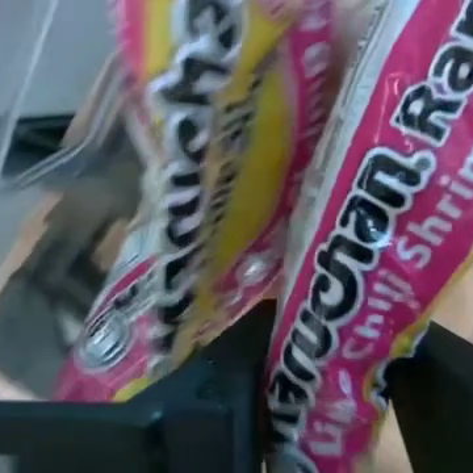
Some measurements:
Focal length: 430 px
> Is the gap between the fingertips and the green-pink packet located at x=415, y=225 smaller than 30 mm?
no
